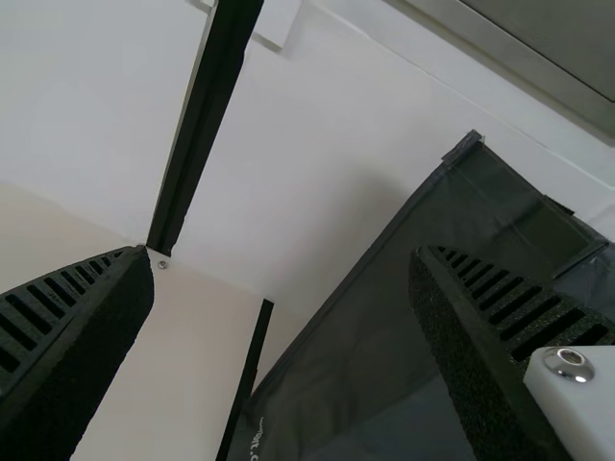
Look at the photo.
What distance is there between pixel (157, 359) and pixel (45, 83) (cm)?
34.2 cm
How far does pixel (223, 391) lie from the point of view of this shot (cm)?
47.4 cm
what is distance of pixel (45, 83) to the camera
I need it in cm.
41.3 cm
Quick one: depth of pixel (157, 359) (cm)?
46.2 cm
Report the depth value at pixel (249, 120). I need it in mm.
406 mm
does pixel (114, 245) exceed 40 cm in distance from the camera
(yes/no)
yes
